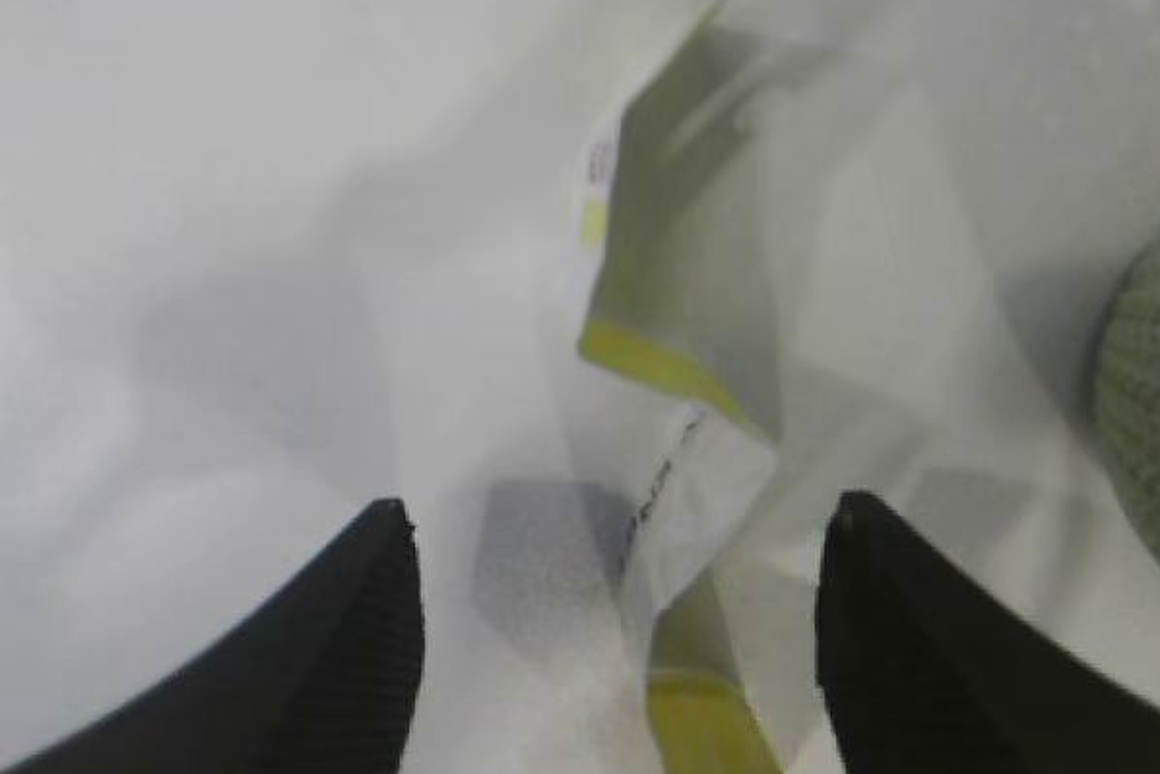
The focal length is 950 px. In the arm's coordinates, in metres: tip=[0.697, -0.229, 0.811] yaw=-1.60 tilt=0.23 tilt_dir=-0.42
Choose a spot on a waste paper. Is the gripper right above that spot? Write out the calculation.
Waste paper: pixel (681, 480)
Going straight down, the gripper lands at: (603, 479)
Offset right in the image ≈ 0.011 m
Offset up in the image ≈ -0.001 m
Image right, in the arm's axes = (cos(yaw), sin(yaw)) = (cos(-1.60), sin(-1.60)) = (-0.029, -1.000)
Image up, in the arm's axes = (-sin(yaw), cos(yaw)) = (1.000, -0.029)
Move = offset right × image right + offset up × image up = 0.011 × (-0.029, -1.000) + (-0.001) × (1.000, -0.029) = (-0.001, -0.011) m
Target = tip + move = (0.697, -0.229) + (-0.001, -0.011) = (0.696, -0.240) m
Length of the move = √((-0.001)² + (-0.011)²) = 0.011 m
Lined up (within 0.02 m)? 0.011 < 0.02, so yes
